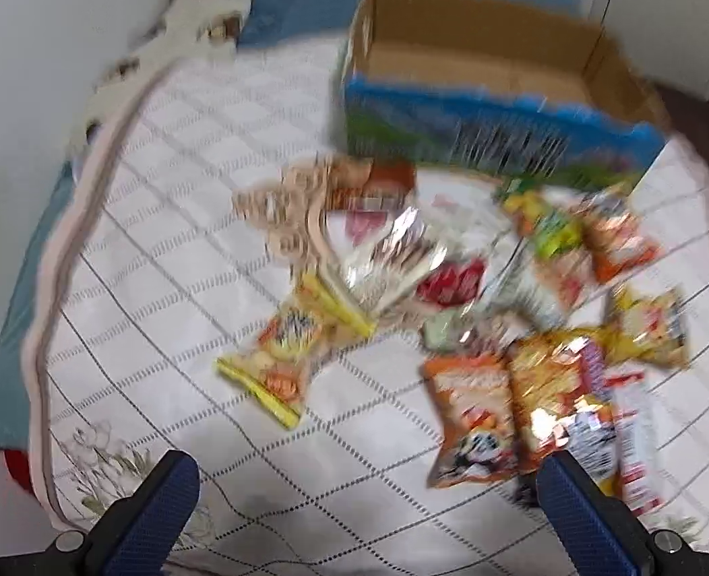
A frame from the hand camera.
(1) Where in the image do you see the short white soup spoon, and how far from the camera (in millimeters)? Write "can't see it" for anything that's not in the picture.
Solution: can't see it
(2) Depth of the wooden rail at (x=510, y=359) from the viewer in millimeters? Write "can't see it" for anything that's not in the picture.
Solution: can't see it
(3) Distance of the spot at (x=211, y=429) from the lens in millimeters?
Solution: 322 millimetres
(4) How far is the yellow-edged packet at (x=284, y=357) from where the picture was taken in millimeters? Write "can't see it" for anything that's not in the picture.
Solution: 335 millimetres
